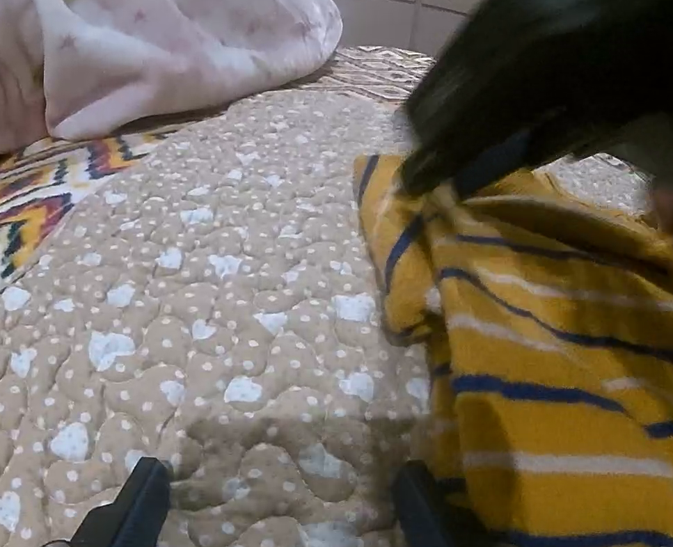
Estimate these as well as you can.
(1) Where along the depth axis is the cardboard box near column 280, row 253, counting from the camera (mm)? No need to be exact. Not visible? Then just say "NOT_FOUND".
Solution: NOT_FOUND
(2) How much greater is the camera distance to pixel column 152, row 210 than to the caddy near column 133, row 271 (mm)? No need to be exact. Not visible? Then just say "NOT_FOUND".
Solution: NOT_FOUND
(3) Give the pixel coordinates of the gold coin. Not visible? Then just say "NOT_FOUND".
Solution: NOT_FOUND
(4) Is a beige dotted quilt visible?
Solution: yes
